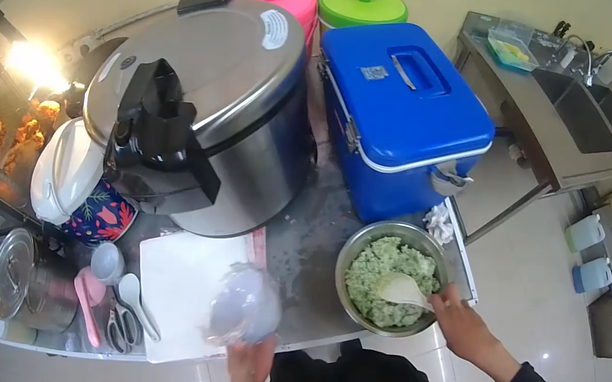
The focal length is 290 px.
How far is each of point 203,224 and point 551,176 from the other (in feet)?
3.19

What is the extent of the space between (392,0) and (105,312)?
1.00m

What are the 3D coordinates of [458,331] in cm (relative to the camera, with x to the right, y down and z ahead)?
(22.0, 20.1, 34.7)

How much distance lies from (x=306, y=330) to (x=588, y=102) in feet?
4.99

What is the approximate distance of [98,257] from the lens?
0.54 metres

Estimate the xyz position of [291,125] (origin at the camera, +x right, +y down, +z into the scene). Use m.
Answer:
(-0.024, -0.107, 0.468)

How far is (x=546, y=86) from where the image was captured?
121.0 centimetres

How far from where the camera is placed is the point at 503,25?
0.89 metres

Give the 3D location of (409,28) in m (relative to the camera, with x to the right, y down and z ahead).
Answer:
(0.196, -0.325, 0.487)

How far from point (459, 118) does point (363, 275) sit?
0.33 metres

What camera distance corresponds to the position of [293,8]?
59.9 cm

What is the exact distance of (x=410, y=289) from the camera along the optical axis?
1.581ft

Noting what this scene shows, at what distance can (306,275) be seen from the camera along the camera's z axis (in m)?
0.56

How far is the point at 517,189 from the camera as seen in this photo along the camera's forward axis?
151.2 cm

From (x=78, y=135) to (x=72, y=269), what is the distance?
341mm

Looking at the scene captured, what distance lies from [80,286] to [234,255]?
1.259 ft

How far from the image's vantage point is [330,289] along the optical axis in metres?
0.55

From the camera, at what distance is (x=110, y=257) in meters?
0.55
